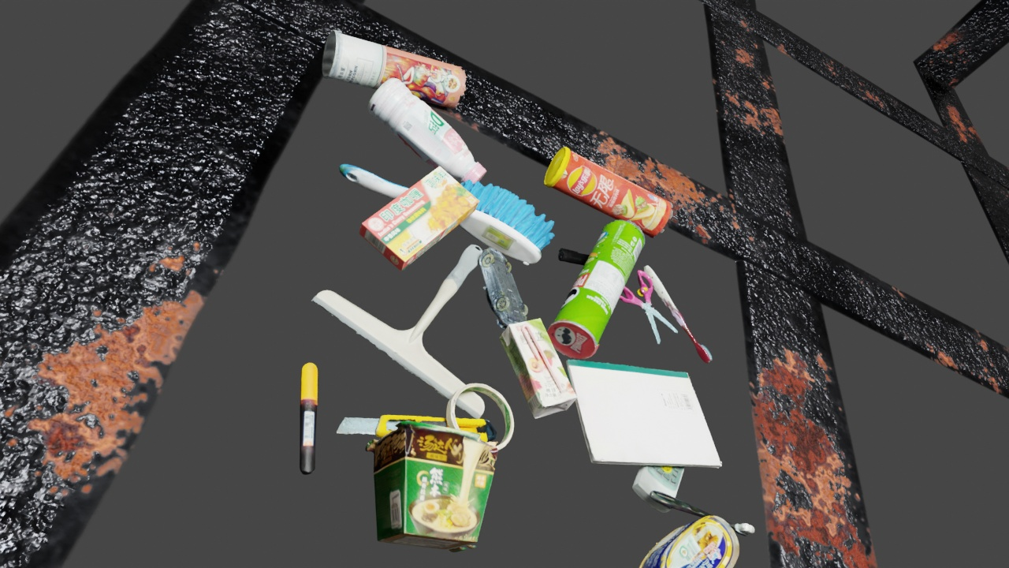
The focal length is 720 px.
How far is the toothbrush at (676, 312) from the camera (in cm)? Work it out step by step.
Edges: (644, 266), (710, 362)
True size parallel to the image plane ≈ 18.6 cm
Size in pixels = √((710 − 644)² + (362 − 266)²) = 116 px
Depth = focal length × true size / size in pixels = 720 × 18.6 / 116 = 115.4 cm
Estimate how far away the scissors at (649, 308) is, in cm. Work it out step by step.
Edges: (639, 270), (660, 344)
True size parallel to the image plane ≈ 12.0 cm
Size in pixels = √((660 − 639)² + (344 − 270)²) = 77 px
Depth = focal length × true size / size in pixels = 720 × 12.0 / 77 = 112.2 cm
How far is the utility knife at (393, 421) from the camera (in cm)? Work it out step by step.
Edges: (339, 424), (496, 430)
True size parallel to the image plane ≈ 17.9 cm
Size in pixels = √((496 − 339)² + (430 − 424)²) = 157 px
Depth = focal length × true size / size in pixels = 720 × 17.9 / 157 = 82.1 cm
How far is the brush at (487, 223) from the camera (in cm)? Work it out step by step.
Edges: (342, 164), (540, 257)
True size parallel to the image plane ≈ 31.4 cm
Size in pixels = √((540 − 342)² + (257 − 164)²) = 219 px
Depth = focal length × true size / size in pixels = 720 × 31.4 / 219 = 103.2 cm
